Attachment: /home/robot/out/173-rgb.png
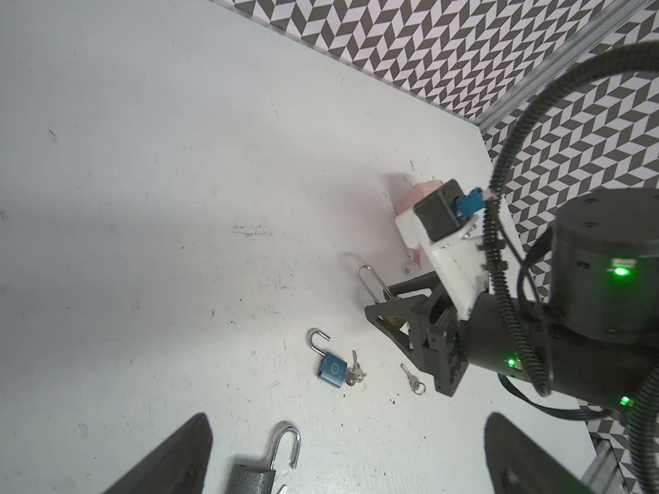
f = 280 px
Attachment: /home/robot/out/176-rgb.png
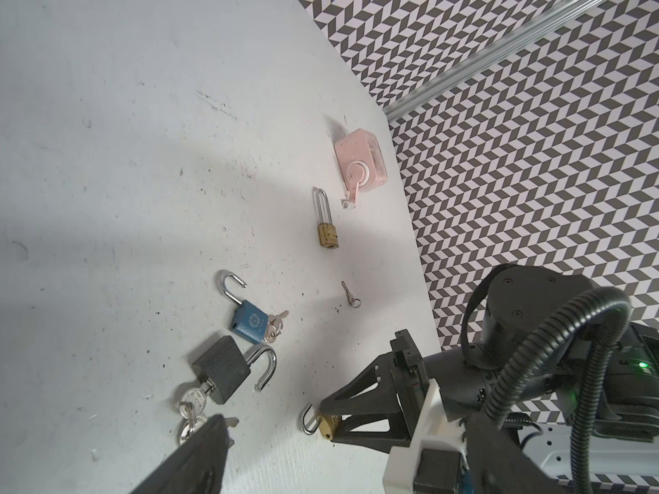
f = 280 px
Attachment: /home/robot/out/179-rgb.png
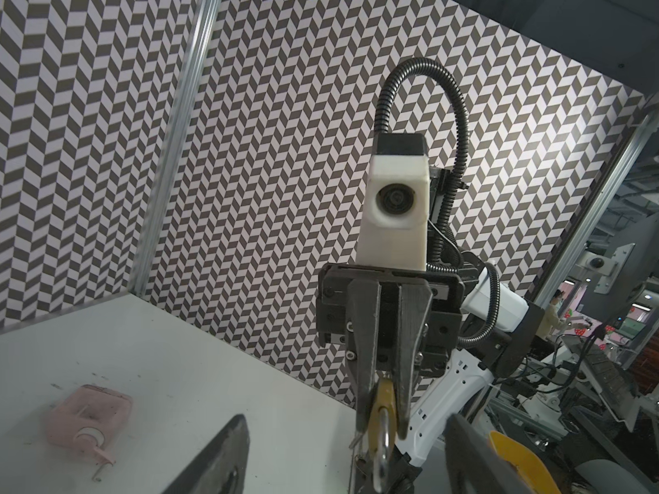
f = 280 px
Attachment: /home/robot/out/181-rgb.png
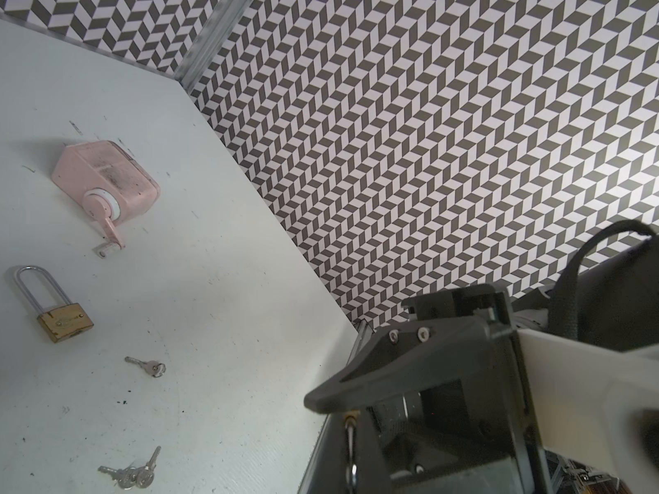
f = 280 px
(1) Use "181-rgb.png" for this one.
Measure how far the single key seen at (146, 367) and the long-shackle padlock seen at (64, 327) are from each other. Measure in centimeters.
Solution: 7.7
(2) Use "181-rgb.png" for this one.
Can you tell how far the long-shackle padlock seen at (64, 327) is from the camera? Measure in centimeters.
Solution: 26.1
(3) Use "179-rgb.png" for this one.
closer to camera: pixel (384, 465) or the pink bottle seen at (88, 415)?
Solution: pixel (384, 465)
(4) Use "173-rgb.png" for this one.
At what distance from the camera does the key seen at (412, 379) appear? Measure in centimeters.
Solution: 31.2
